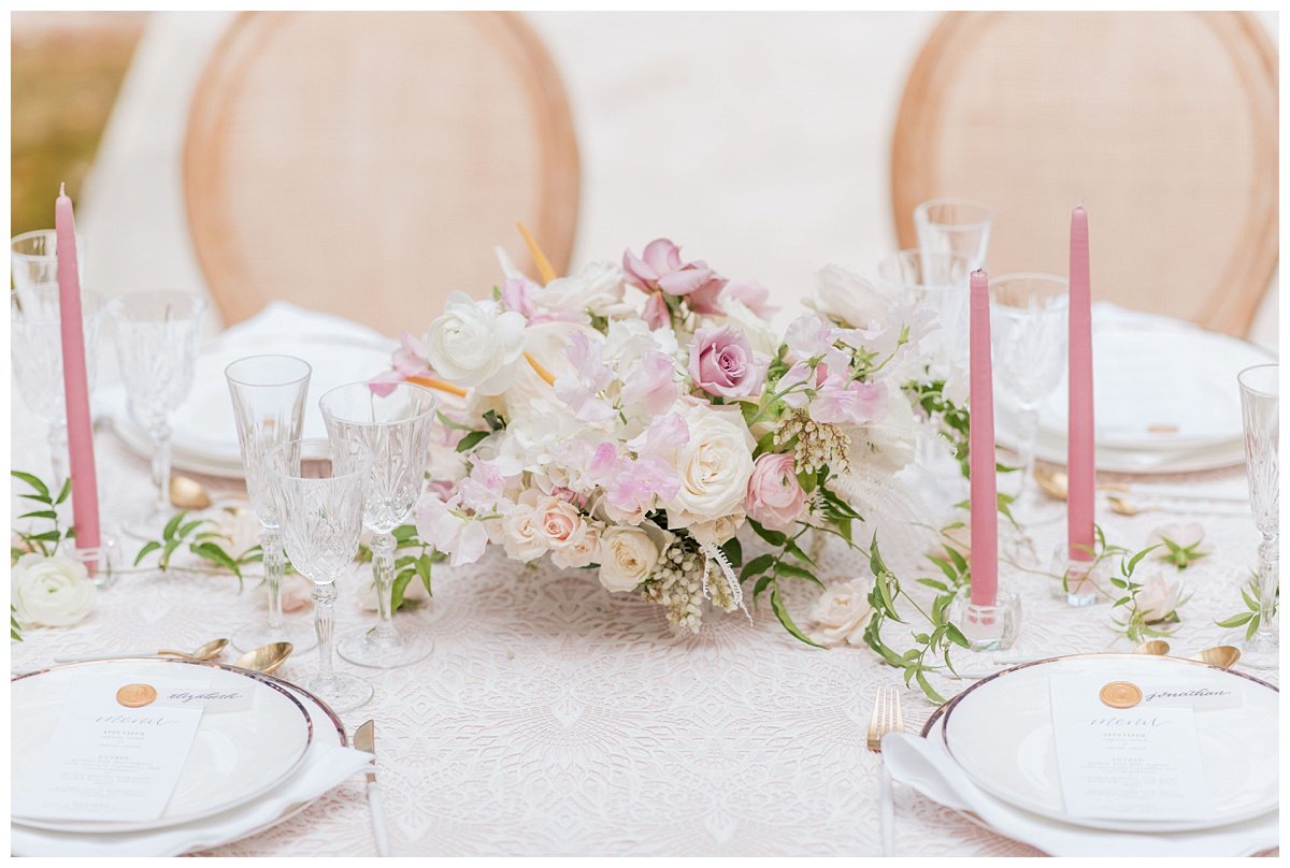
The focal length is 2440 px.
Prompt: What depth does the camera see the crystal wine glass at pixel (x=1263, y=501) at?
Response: 1.69 metres

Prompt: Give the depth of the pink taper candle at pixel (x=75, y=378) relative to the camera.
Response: 1.89 metres

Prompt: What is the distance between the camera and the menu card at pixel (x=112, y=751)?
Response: 1.60 metres

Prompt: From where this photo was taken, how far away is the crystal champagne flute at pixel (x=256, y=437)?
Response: 1.72 metres

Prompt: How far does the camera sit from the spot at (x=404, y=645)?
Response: 1.78 metres

